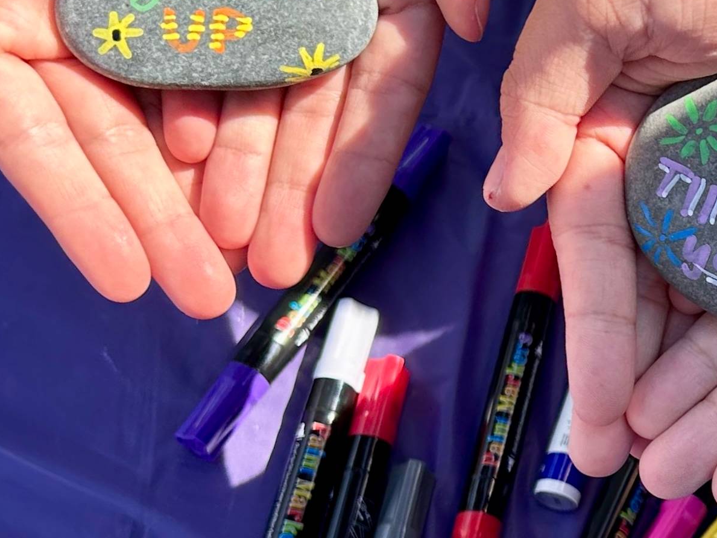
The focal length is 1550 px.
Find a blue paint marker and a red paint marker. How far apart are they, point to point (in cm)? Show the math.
Blue paint marker: at (560, 468), depth ≈ 47.7 cm
Red paint marker: at (368, 449), depth ≈ 47.6 cm
Offset in the image plane ≈ 5.9 cm
Depth offset = 47.7 - 47.6 = 0.1 cm
Total distance = √(offset in the image plane² + depth offset²) = √(5.9² + 0.1²) = 5.9 cm
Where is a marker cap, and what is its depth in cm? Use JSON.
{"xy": [222, 410], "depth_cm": 47.9}
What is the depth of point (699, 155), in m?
0.44
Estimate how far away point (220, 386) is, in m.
0.48
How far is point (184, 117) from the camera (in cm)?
47.2
